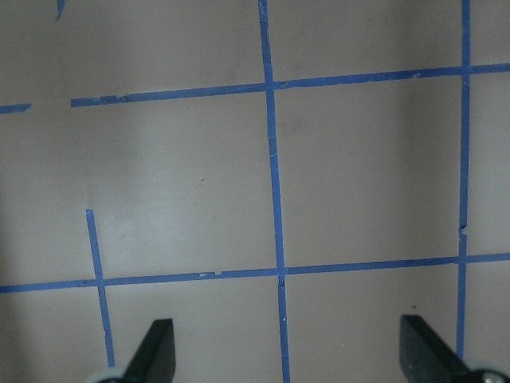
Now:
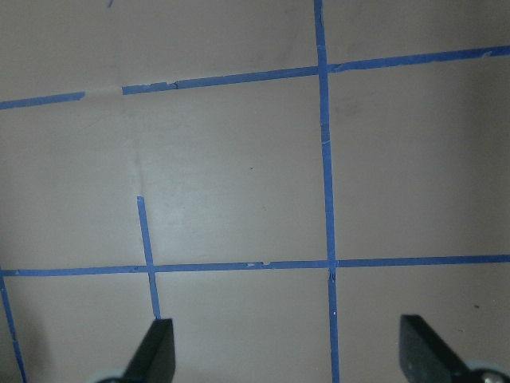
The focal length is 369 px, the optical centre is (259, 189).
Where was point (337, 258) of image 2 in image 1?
[286, 265]
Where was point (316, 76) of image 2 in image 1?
[263, 93]
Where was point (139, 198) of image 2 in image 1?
[88, 211]
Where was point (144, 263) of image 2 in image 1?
[93, 277]
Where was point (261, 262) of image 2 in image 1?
[213, 272]
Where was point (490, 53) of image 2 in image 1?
[419, 75]
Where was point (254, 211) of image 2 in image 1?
[205, 222]
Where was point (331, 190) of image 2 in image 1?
[279, 200]
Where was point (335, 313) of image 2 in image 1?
[284, 319]
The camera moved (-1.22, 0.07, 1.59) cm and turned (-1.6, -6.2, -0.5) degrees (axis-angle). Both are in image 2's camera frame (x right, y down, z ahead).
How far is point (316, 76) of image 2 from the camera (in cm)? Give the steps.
Same point in image 1: (263, 93)
Lens distortion: small
Without the rotation = (263, 93) rotated by (1.6, 6.2, 0.5) degrees = (304, 81)
Shift in x = 304 - 316 = -12 px
Pixels from centre = 304 - 259 = 45 px
Depth = (focal length · move right - pixels from centre · move ahead) / shift = (369 · (-1.22) - 45 · 1.59) / (-12) = (-450.18 - 71.55) / (-12) = -521.73 / (-12) = 43.5 cm
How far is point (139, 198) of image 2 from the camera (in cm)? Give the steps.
Same point in image 1: (88, 211)
Lens distortion: small
Without the rotation = (88, 211) rotated by (1.6, 6.2, 0.5) degrees = (134, 199)
Shift in x = 134 - 139 = -5 px, too small to triangulate
Depth by eye ≈ 49.3 cm
